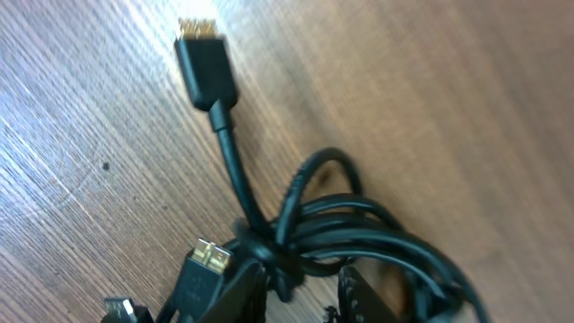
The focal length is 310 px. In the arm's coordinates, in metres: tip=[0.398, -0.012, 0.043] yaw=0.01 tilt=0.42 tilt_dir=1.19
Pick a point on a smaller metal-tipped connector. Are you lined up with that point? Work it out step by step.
Smaller metal-tipped connector: at (211, 254)
Where the gripper would land: (289, 248)
Gap right in the picture ≈ -0.032 m
Gap up in the picture ≈ -0.003 m
Picture right, in the arm's axes = (cos(yaw), sin(yaw)) = (cos(0.01), sin(0.01)) = (1.000, 0.010)
Picture up, in the arm's axes = (-sin(yaw), cos(yaw)) = (-0.010, 1.000)
Move = gap right × picture right + gap up × picture up = -0.032 × (1.000, 0.010) + (-0.003) × (-0.010, 1.000) = (-0.032, -0.003) m
Target = tip + move = (0.398, -0.012) + (-0.032, -0.003) = (0.366, -0.015) m
Distance to move = √((-0.032)² + (-0.003)²) = 0.032 m
Lined up (within 0.02 m)? 0.032 ≥ 0.02, so no
